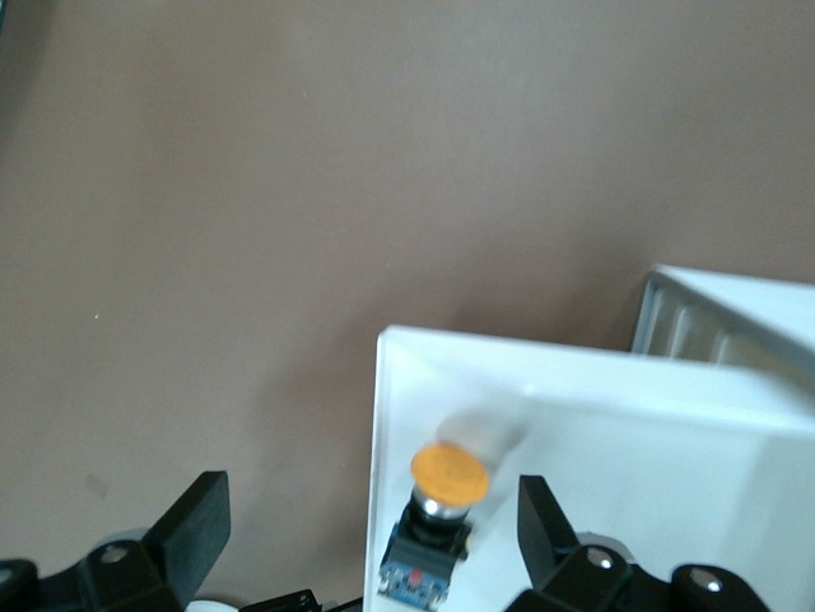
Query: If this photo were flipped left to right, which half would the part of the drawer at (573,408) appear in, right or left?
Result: Left.
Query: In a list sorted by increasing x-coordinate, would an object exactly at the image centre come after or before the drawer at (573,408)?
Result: Before.
